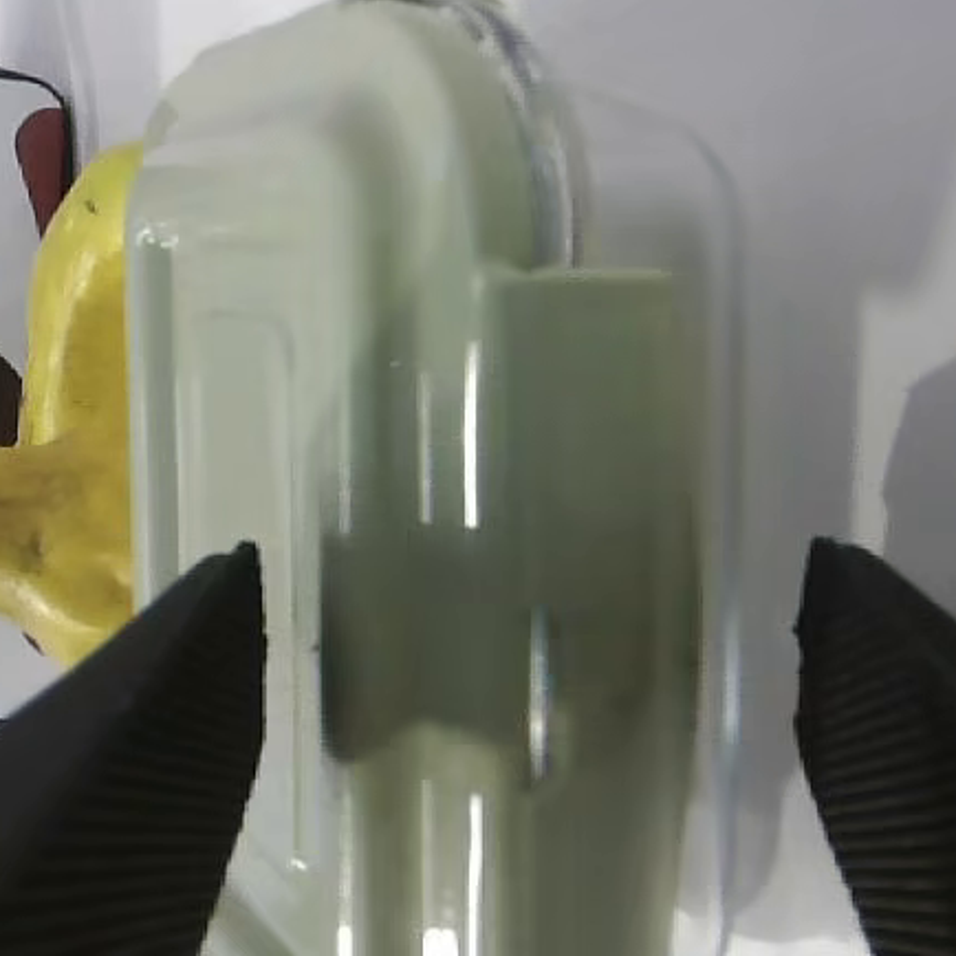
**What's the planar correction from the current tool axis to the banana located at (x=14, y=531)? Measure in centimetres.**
10.4 centimetres left and 4.7 centimetres down

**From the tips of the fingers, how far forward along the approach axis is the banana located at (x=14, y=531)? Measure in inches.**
3.7 inches

